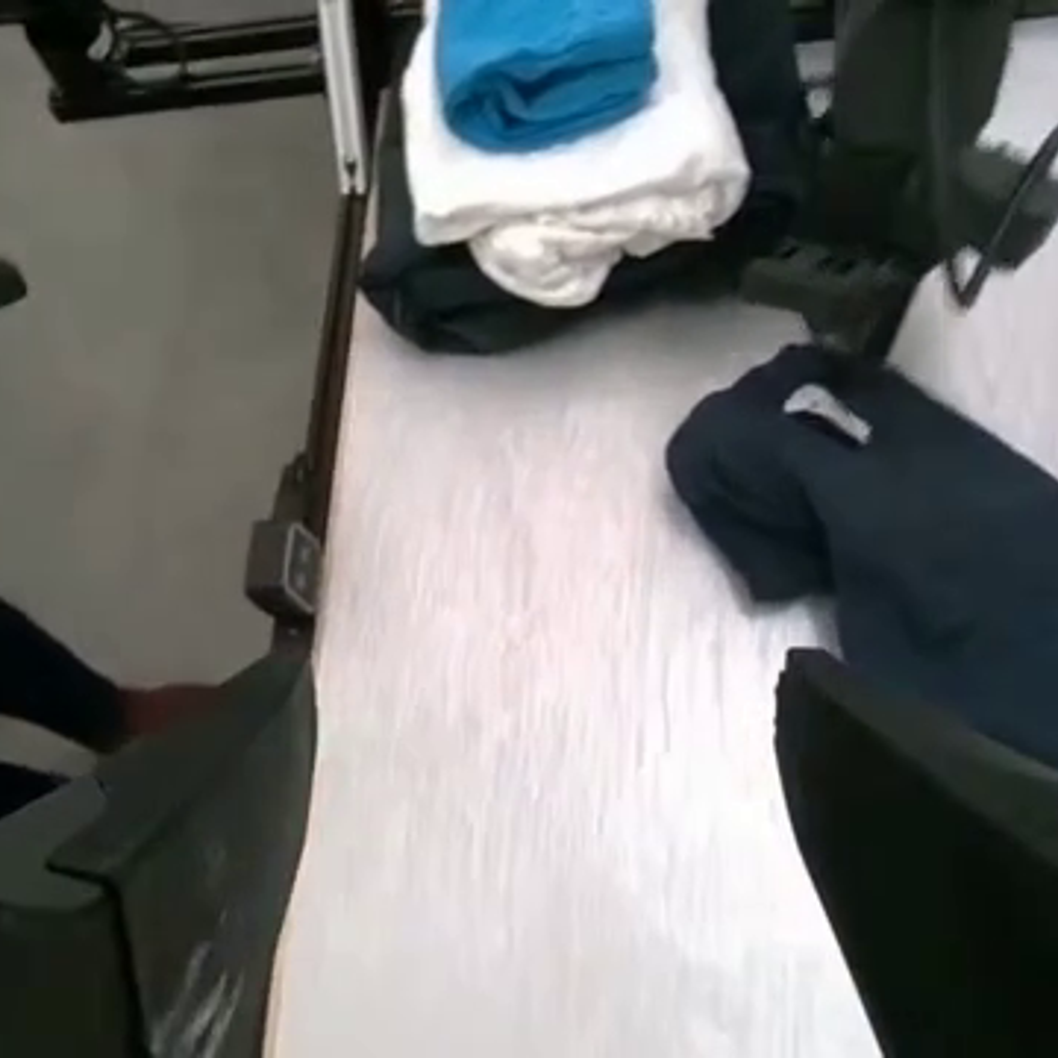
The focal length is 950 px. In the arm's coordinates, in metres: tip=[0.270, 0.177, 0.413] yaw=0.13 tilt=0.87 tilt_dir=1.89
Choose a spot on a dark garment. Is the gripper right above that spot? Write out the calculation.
Dark garment: at (1000, 615)
Where the gripper would land: (658, 952)
Offset right in the image ≈ 0.182 m
Offset up in the image ≈ 0.147 m
Image right, in the arm's axes = (cos(yaw), sin(yaw)) = (cos(0.13), sin(0.13)) = (0.992, 0.130)
Image up, in the arm's axes = (-sin(yaw), cos(yaw)) = (-0.130, 0.992)
Move = offset right × image right + offset up × image up = 0.182 × (0.992, 0.130) + 0.147 × (-0.130, 0.992) = (0.161, 0.169) m
Goal = tip + move = (0.270, 0.177) + (0.161, 0.169) = (0.431, 0.346) m
Distance to move = √(0.161² + 0.169²) = 0.233 m
Lined up (within 0.02 m)? 0.233 ≥ 0.02, so no
